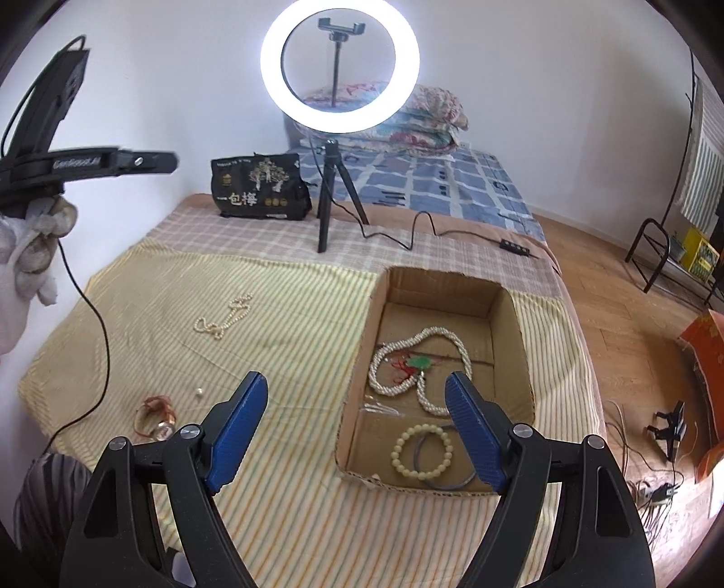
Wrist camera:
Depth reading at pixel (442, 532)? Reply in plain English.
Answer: It's roughly 18.1cm from the lens.
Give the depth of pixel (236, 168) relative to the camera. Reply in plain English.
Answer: It's 52.8cm away.
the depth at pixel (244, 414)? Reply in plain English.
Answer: Around 8.6cm.
